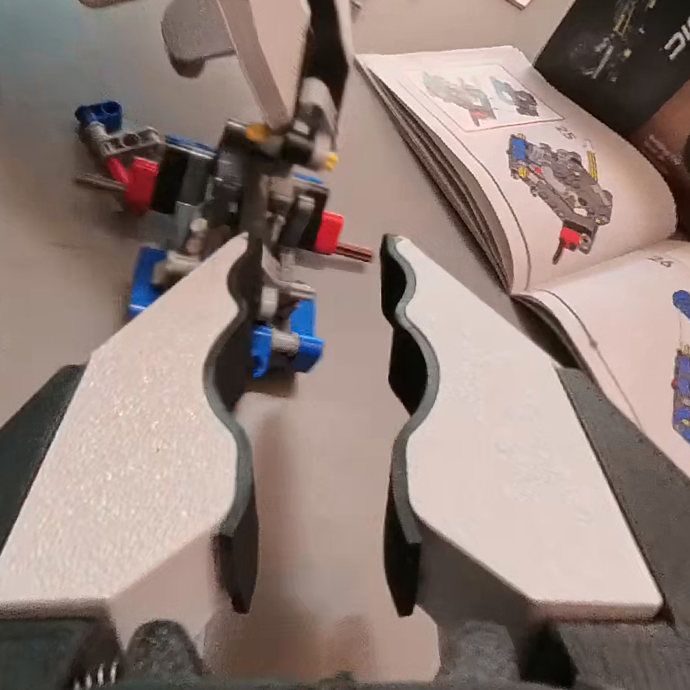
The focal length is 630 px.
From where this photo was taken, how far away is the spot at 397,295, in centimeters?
Its depth is about 12.1 cm.
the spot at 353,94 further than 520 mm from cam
no
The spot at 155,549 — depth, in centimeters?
About 6.9 cm from the camera.
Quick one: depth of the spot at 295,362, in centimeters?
I'd say 19.0 cm.
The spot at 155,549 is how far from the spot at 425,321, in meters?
About 0.055 m, straight-line.
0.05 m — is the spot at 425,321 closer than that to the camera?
no
